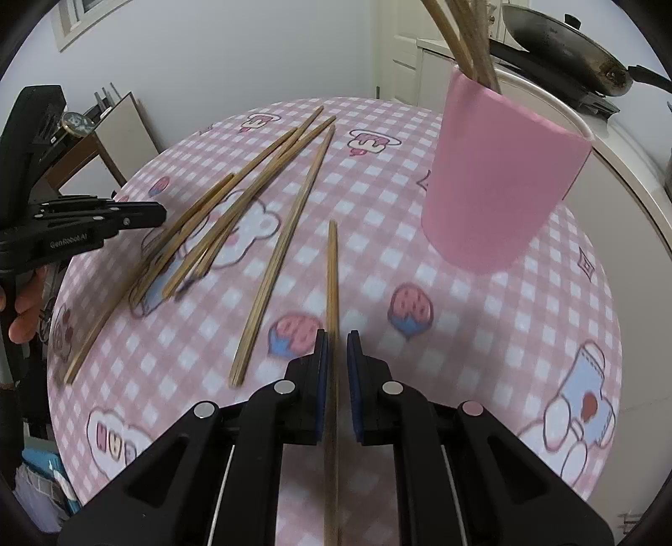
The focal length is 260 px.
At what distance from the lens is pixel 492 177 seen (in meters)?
0.095

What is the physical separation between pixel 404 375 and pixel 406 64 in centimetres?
145.1

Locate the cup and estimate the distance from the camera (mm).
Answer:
(499, 177), 92 mm

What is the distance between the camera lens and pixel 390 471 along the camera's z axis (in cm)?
9.7

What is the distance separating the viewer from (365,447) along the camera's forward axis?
0.105m

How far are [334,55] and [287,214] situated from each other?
5.028ft

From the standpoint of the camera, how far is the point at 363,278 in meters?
0.154

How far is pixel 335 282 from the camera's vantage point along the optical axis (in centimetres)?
15.3

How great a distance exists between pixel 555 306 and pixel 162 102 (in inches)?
65.42

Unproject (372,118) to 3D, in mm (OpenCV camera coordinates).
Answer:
(43, -176, 256)

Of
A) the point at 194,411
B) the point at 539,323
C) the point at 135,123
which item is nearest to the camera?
the point at 194,411

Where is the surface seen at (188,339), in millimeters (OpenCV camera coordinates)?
(-91, 41, 139)

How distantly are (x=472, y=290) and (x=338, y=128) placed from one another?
211 mm

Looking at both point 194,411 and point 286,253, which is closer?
point 194,411

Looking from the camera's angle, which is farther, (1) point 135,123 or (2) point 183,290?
(1) point 135,123

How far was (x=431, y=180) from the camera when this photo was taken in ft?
0.477

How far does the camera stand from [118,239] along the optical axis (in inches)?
7.55

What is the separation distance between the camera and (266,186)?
0.203 m

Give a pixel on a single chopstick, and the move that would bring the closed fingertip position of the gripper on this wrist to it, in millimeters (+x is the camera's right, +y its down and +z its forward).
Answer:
(332, 273), offset (-3, -37, 27)
